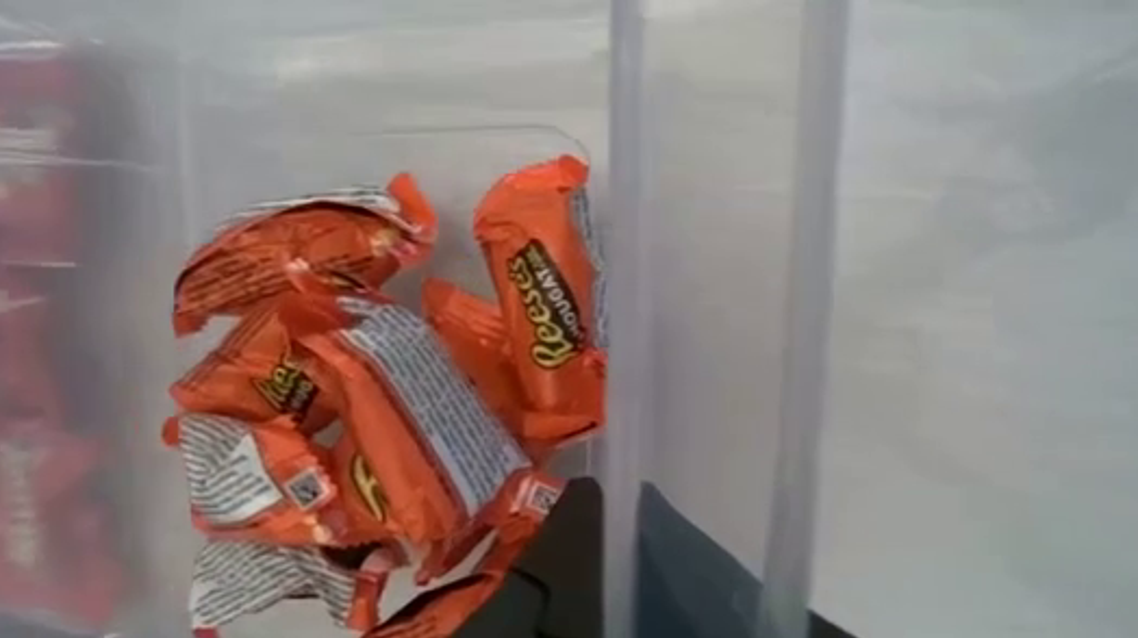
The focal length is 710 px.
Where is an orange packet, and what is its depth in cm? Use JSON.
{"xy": [535, 235], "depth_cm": 14.0}
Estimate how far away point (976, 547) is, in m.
0.192
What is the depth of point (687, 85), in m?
0.194
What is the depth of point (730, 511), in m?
0.205
